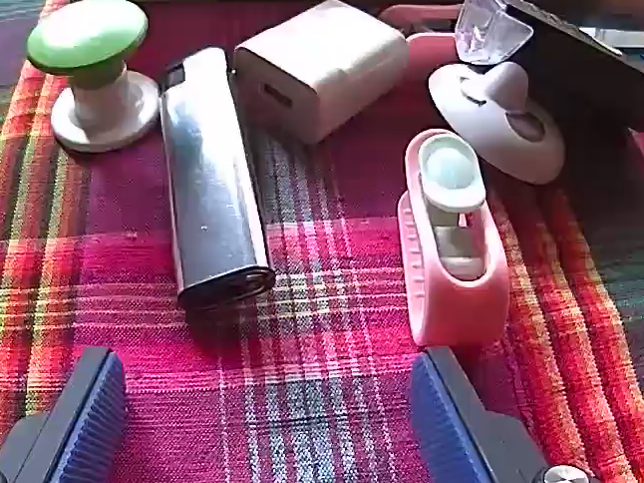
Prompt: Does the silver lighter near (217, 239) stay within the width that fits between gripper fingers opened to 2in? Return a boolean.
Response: true

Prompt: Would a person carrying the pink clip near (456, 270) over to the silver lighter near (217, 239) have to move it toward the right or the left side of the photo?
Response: left

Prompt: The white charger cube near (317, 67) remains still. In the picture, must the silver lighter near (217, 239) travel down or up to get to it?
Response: up

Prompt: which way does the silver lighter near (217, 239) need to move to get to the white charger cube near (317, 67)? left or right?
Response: right

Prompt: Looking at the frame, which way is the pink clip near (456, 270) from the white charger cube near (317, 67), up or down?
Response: down

